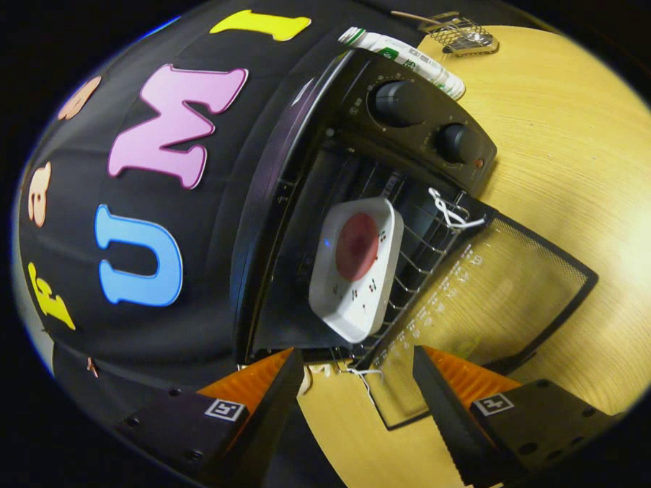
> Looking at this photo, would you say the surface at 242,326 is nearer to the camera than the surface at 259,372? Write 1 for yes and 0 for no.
0
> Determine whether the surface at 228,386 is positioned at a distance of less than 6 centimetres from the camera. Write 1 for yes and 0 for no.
0
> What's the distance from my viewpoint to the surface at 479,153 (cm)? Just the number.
15.1
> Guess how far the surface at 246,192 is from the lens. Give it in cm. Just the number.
56.2
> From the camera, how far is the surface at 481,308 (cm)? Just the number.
18.4
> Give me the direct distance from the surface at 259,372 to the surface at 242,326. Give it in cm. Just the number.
8.6
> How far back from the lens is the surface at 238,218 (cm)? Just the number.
58.1
